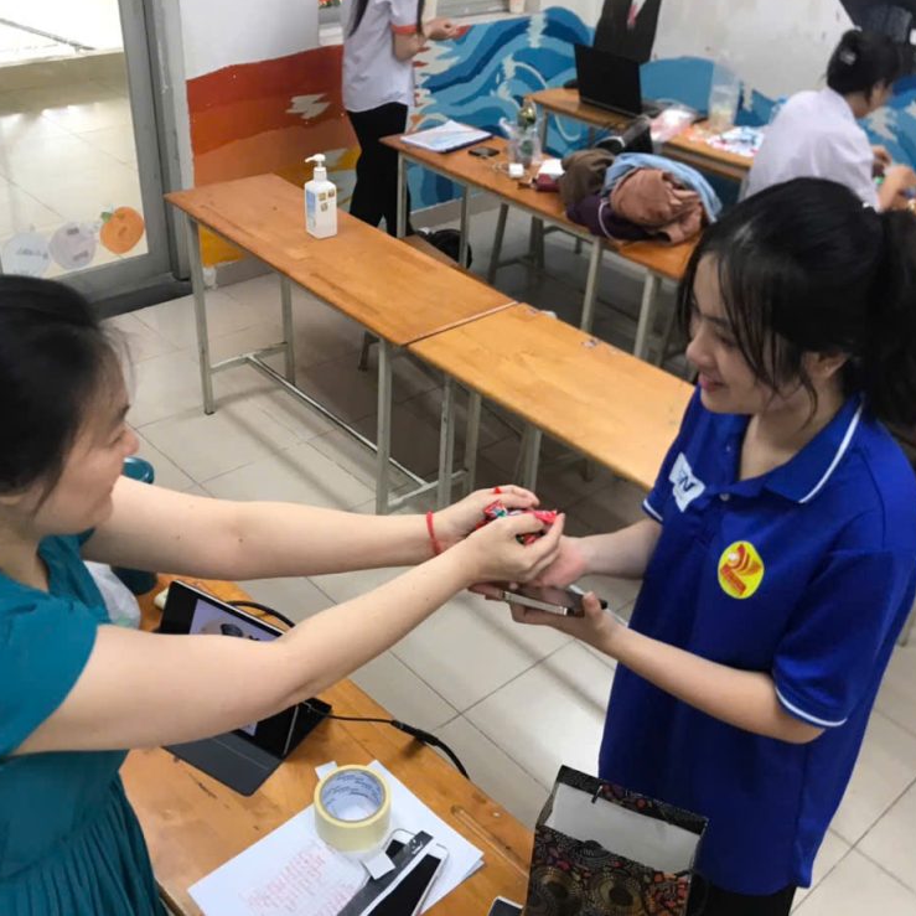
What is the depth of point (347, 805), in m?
1.371
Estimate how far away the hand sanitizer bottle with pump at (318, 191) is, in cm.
316.6
